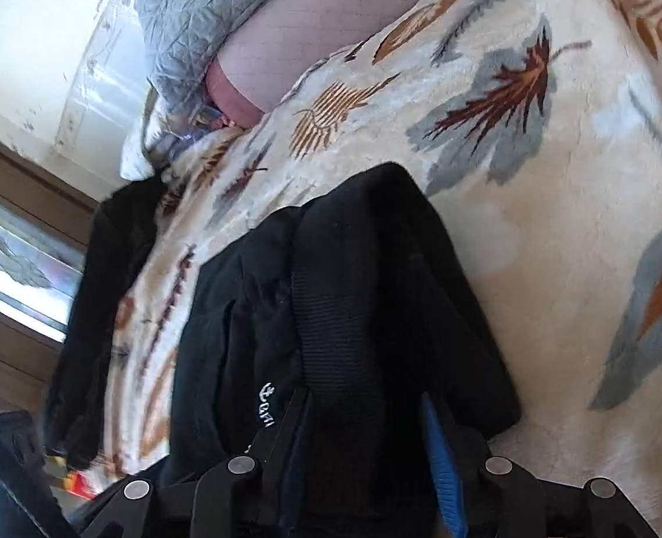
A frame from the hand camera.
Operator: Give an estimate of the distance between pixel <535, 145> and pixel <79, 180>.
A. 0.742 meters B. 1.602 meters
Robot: B
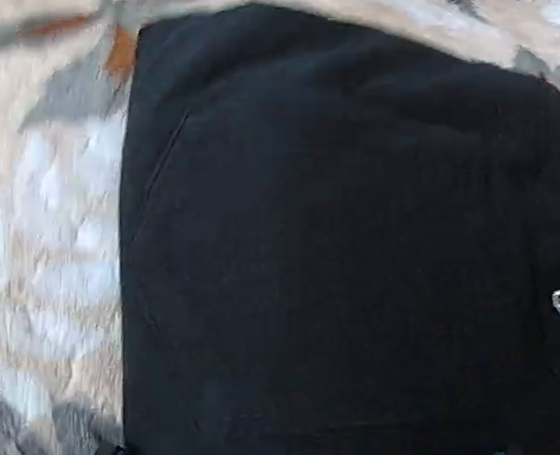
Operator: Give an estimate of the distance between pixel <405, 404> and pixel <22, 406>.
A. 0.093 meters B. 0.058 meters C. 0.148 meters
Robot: A
